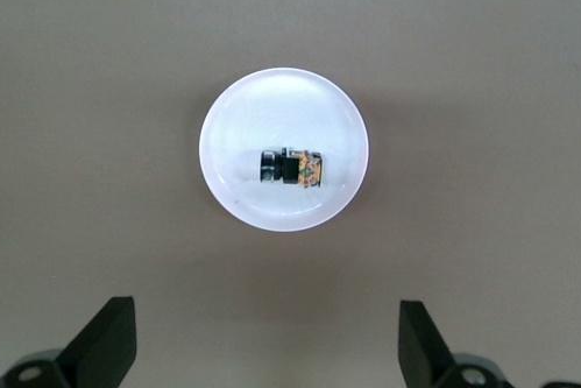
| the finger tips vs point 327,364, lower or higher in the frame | Higher. |
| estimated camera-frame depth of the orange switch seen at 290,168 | 19.1 in. |
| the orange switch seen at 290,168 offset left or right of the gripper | Right 0.1 in. |
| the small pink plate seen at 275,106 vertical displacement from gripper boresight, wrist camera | Up 2.6 in. |
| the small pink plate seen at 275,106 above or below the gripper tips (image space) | Above. |
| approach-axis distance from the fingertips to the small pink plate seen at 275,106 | 13.5 in. |
